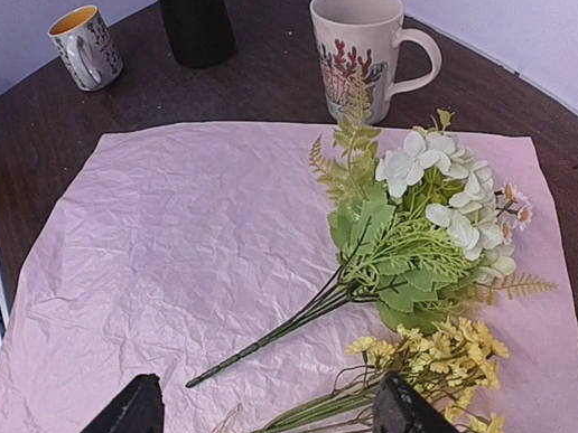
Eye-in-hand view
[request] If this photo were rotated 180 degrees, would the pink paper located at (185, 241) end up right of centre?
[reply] yes
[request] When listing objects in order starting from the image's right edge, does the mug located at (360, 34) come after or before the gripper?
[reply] before
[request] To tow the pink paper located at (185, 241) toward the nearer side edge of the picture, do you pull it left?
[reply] yes
